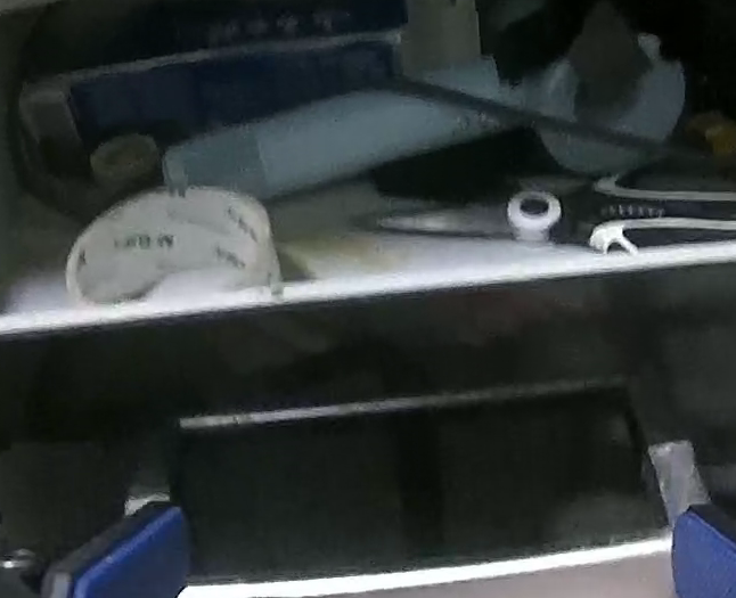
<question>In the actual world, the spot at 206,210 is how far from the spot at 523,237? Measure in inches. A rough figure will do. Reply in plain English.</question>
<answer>distance from the spot at 206,210 to the spot at 523,237 is roughly 6 inches</answer>
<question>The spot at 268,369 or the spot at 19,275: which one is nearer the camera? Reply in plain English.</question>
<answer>For the spot at 268,369 versus the spot at 19,275, closer to the camera is the spot at 268,369.</answer>
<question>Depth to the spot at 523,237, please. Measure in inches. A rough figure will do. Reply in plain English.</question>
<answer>From the viewpoint of this photo, the spot at 523,237 is 16 inches away.</answer>
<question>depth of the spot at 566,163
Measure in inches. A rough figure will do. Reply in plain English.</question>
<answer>The z-distance from the camera to the spot at 566,163 is 17 inches.</answer>
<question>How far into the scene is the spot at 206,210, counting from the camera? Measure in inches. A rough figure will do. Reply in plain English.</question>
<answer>The picture puts the spot at 206,210 at a depth of 15 inches.</answer>
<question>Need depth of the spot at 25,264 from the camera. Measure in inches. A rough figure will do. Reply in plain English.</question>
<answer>Measured from the camera, the spot at 25,264 is 17 inches away.</answer>
